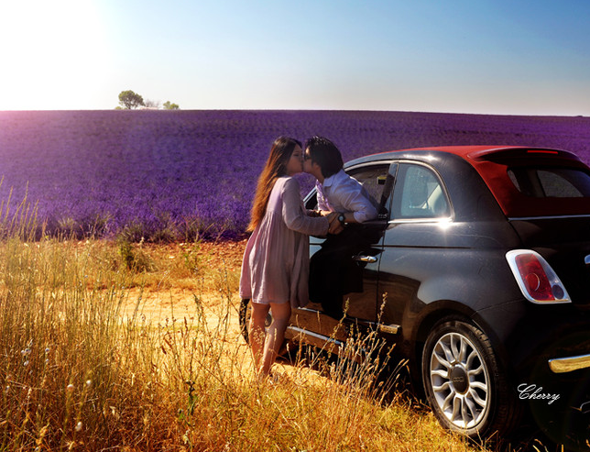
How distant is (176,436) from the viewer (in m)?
2.90

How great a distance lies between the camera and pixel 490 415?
303 centimetres

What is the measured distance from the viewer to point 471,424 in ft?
10.5

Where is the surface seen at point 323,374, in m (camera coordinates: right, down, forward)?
(0.26, 1.32, 4.88)

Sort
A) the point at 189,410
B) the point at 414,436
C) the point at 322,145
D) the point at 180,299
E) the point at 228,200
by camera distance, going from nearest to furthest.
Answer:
the point at 189,410, the point at 414,436, the point at 322,145, the point at 180,299, the point at 228,200

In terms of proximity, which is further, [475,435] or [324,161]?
[324,161]

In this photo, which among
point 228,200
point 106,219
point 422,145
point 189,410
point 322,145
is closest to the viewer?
point 189,410

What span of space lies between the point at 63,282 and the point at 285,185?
1.72 m

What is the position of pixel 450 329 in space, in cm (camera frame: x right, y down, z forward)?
(93, 62, 327)

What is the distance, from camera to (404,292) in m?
3.61

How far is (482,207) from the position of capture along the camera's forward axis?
131 inches

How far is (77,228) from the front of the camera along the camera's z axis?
1361 centimetres

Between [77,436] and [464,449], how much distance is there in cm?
211

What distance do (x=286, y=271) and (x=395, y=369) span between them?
3.73 feet

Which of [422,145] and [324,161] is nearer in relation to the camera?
[324,161]

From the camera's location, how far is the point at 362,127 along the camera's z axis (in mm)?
28555

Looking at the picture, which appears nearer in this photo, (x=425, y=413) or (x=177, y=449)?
(x=177, y=449)

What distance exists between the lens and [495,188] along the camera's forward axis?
3.34 metres

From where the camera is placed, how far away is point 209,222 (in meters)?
13.3

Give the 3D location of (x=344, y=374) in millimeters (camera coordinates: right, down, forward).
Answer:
(302, 916, 3377)

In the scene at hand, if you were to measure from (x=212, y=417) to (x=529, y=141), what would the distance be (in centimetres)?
2516

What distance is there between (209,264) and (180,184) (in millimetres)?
7482

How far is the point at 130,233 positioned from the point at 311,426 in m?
9.82
